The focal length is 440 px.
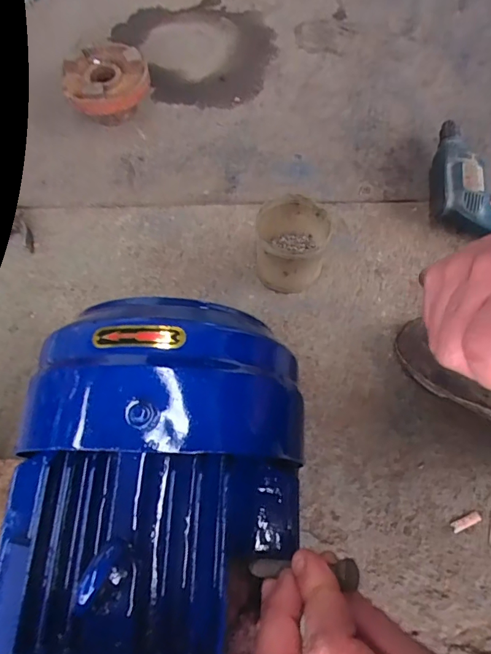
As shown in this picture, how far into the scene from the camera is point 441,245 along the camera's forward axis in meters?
0.728

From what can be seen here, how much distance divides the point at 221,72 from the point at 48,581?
3.096 feet

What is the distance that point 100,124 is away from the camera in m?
0.865

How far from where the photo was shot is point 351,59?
3.026 feet

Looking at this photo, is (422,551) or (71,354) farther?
(422,551)

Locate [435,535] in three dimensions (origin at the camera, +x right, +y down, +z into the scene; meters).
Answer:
(0.233, 0.257, 0.546)

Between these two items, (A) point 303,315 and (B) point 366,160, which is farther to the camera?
(B) point 366,160

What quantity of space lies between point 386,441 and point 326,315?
19.9cm

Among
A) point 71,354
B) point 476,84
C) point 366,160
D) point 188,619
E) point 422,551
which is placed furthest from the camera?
point 476,84

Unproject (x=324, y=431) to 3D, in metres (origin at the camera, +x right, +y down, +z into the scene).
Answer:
(0.108, 0.142, 0.603)

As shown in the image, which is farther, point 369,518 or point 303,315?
point 303,315

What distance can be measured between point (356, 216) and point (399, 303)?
0.555 feet

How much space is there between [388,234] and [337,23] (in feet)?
1.838

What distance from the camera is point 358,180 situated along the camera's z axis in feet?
2.565

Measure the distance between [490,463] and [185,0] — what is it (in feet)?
3.689

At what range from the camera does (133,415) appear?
25.8 cm

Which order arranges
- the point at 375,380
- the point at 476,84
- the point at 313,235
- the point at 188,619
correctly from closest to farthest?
the point at 188,619
the point at 375,380
the point at 313,235
the point at 476,84

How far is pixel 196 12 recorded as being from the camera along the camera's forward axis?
1.017m

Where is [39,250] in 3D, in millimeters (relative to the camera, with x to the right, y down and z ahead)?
(-344, -128, 743)

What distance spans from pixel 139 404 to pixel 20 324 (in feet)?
1.684

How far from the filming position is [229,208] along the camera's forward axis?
0.767 m

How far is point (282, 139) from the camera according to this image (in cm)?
81.9

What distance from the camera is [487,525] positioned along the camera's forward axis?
1.790ft
